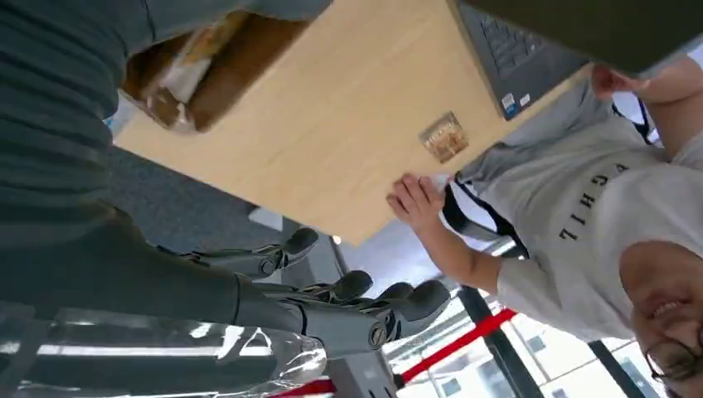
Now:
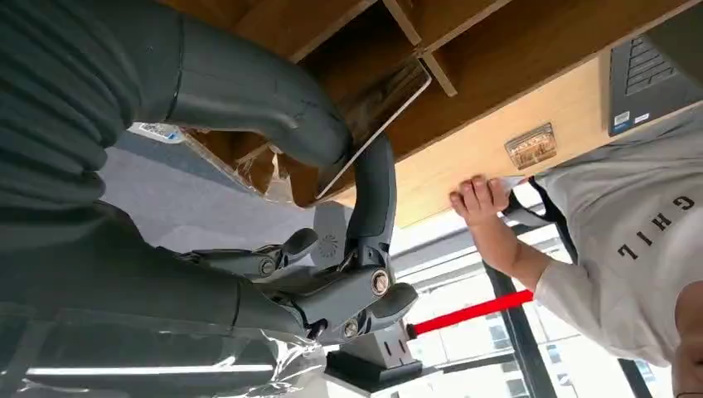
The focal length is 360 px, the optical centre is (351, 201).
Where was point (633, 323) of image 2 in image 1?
[589, 299]
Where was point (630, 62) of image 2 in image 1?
[490, 45]
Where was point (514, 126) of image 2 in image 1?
[420, 117]
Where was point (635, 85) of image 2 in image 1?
[504, 67]
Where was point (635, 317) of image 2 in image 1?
[589, 293]
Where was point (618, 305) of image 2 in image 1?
[571, 286]
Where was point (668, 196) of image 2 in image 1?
[586, 179]
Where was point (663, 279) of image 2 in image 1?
[601, 251]
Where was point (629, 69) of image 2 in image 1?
[492, 51]
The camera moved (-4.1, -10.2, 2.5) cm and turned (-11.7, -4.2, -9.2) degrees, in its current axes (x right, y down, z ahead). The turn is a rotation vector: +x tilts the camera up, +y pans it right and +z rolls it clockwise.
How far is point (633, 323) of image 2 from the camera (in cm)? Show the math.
Match in image 1: (589, 299)
Lens distortion: small
With the camera's turn undone = (589, 299) rotated by (11.7, 4.2, 9.2) degrees = (603, 265)
Shift in y = 265 − 323 = -58 px
Pixels from centre = 265 − 201 = 64 px
Depth = (focal length × move down − pixels from centre × move ahead) / shift = (360 × (-10.2) − 64 × 2.5) / (-58) = (-3672 − 160) / (-58) = -3832 / (-58) = 66.1 cm
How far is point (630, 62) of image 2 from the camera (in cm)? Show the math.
Match in image 1: (490, 45)
Lens distortion: small
With the camera's turn undone = (490, 45) rotated by (11.7, 4.2, 9.2) degrees = (573, -28)
Shift in y = -28 − 62 = -90 px
Pixels from centre = -28 − 201 = -229 px
Depth = (focal length × move down − pixels from centre × move ahead) / shift = (360 × (-10.2) − (-229) × 2.5) / (-90) = (-3672 − (-572.5)) / (-90) = -3099.5 / (-90) = 34.4 cm
